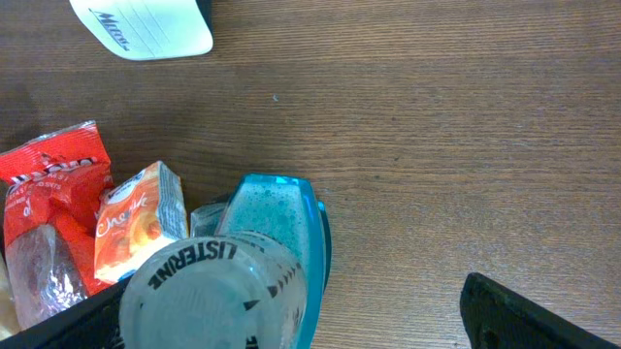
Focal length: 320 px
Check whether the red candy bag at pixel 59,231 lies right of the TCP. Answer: No
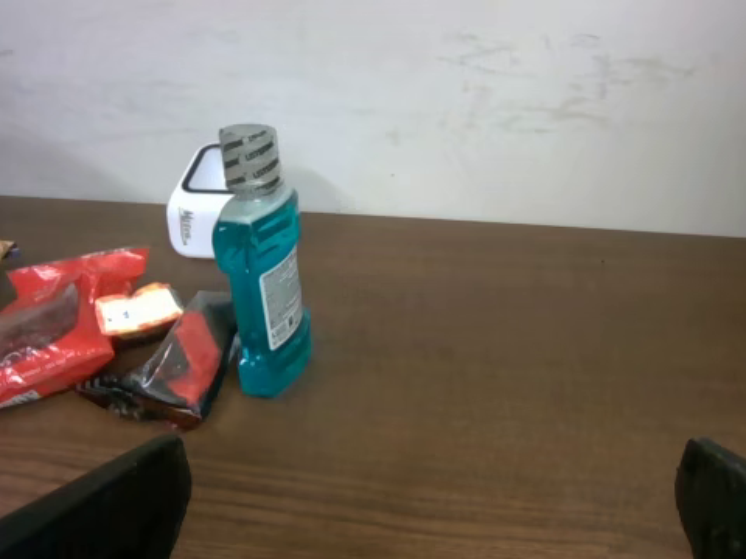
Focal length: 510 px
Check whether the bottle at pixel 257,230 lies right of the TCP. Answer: No
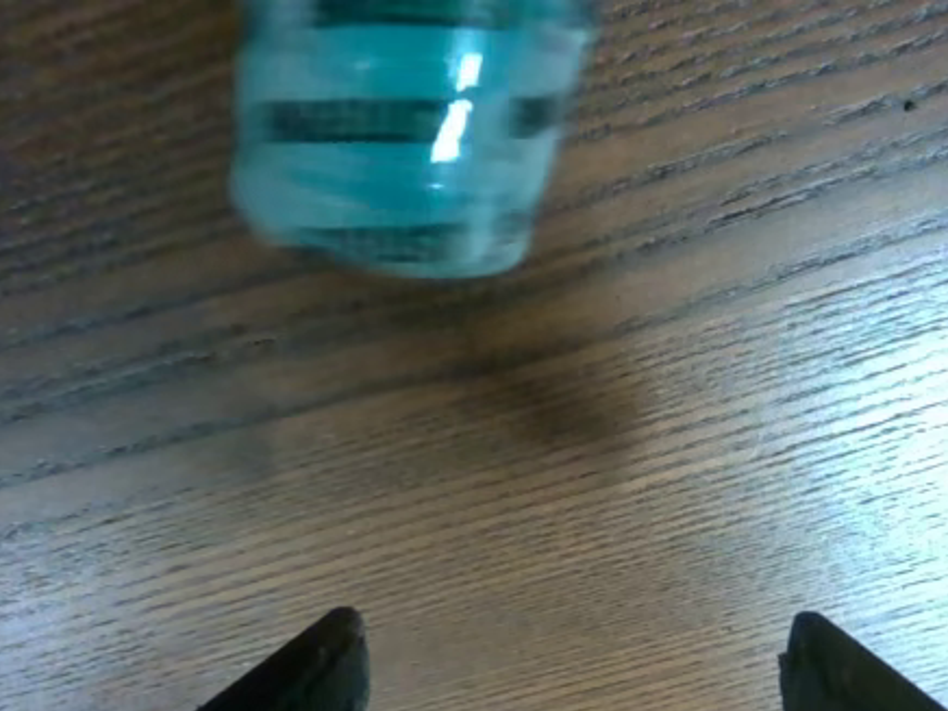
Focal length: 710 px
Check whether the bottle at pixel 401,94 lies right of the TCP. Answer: No
